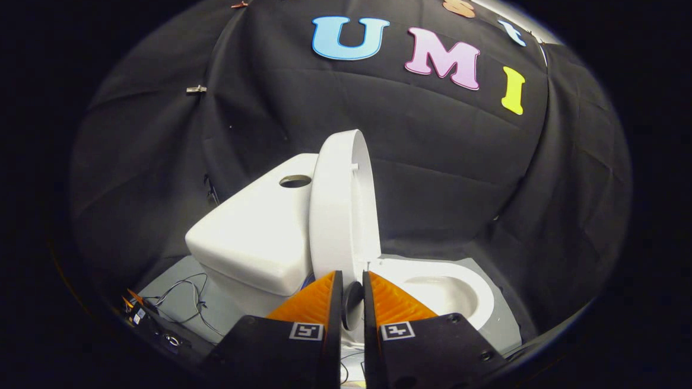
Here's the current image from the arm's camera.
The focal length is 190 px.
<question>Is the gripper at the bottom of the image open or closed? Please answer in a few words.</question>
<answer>Nearly closed.</answer>
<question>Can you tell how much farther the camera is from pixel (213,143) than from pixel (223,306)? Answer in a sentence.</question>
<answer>Pixel (213,143) sits 0.307 m further back.</answer>
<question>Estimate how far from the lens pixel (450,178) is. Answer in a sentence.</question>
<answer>The camera is 0.833 m from pixel (450,178).</answer>
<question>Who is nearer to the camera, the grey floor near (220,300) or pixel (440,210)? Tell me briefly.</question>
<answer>Closer: the grey floor near (220,300)</answer>
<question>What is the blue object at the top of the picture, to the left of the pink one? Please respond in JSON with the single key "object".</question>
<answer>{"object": "a decorative letter U"}</answer>
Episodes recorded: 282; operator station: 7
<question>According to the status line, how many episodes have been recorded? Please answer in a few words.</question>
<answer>282 episodes.</answer>
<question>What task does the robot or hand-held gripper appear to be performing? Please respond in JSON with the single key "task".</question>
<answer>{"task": "moving the lid or seat of a toilet"}</answer>
